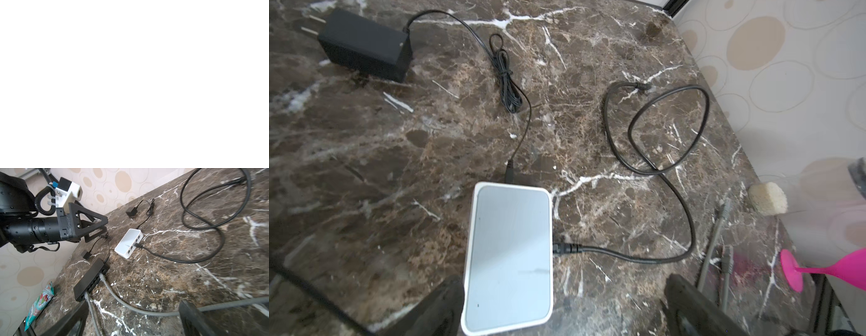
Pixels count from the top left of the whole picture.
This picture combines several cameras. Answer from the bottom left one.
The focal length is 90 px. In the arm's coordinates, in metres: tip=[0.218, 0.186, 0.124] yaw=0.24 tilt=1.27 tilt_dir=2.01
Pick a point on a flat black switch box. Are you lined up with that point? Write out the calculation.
Flat black switch box: pixel (90, 280)
Spot straight below the gripper: (169, 321)
Offset right in the image ≈ -0.231 m
Offset up in the image ≈ 0.124 m
Image right, in the arm's axes = (cos(yaw), sin(yaw)) = (cos(0.24), sin(0.24)) = (0.971, 0.238)
Image up, in the arm's axes = (-sin(yaw), cos(yaw)) = (-0.238, 0.971)
Move = offset right × image right + offset up × image up = -0.231 × (0.971, 0.238) + 0.124 × (-0.238, 0.971) = (-0.254, 0.065) m
Target = tip + move = (0.218, 0.186) + (-0.254, 0.065) = (-0.036, 0.251) m
Length of the move = √((-0.254)² + 0.065²) = 0.262 m
Lined up (within 0.02 m)? 0.262 ≥ 0.02, so no
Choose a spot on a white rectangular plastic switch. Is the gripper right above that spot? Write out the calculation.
White rectangular plastic switch: pixel (129, 242)
Spot straight below the gripper: (169, 321)
Offset right in the image ≈ -0.075 m
Offset up in the image ≈ 0.214 m
Image right, in the arm's axes = (cos(yaw), sin(yaw)) = (cos(0.24), sin(0.24)) = (0.971, 0.238)
Image up, in the arm's axes = (-sin(yaw), cos(yaw)) = (-0.238, 0.971)
Move = offset right × image right + offset up × image up = -0.075 × (0.971, 0.238) + 0.214 × (-0.238, 0.971) = (-0.124, 0.190) m
Target = tip + move = (0.218, 0.186) + (-0.124, 0.190) = (0.094, 0.376) m
Length of the move = √((-0.124)² + 0.190²) = 0.227 m
Lined up (within 0.02 m)? 0.227 ≥ 0.02, so no
